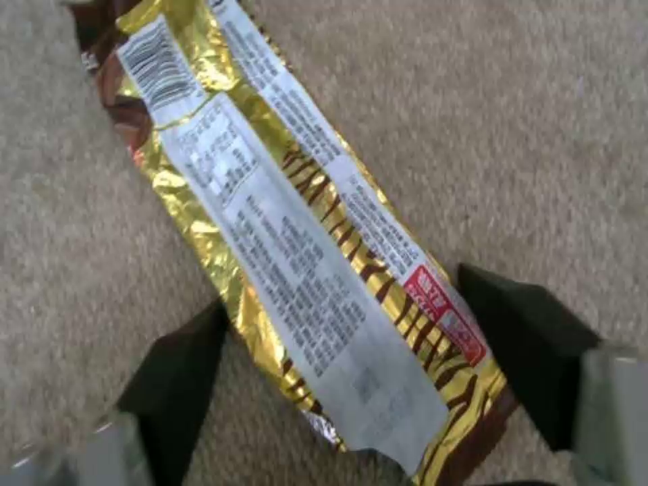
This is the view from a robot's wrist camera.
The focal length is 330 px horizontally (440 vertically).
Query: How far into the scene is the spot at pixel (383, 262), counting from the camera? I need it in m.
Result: Roughly 0.112 m.
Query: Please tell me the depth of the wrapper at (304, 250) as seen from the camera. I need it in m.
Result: 0.111 m, roughly.
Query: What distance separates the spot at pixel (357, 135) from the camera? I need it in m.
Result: 0.132 m, roughly.
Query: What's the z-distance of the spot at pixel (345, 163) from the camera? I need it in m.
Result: Somewhere near 0.124 m.
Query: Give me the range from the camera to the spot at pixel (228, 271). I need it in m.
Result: 0.114 m from the camera.
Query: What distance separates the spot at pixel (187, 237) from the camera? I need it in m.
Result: Somewhere near 0.119 m.
